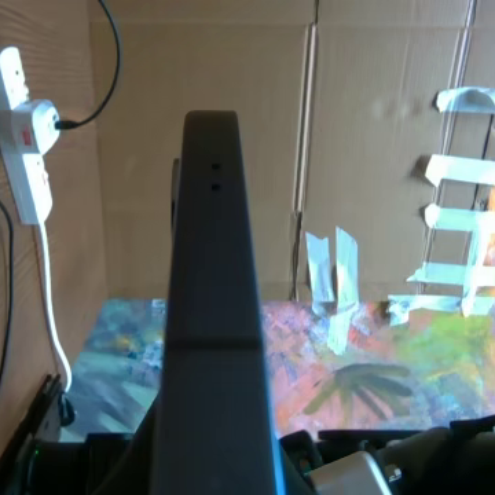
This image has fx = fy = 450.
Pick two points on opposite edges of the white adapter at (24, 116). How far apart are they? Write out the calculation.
Real size ≈ 20.1 cm
Opposite edges: (5, 49), (50, 209)
Apparent size = √((50 - 5)² + (209 - 49)²) = 166 px
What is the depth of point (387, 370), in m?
1.182
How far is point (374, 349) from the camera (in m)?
1.160
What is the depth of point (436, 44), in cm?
89.9
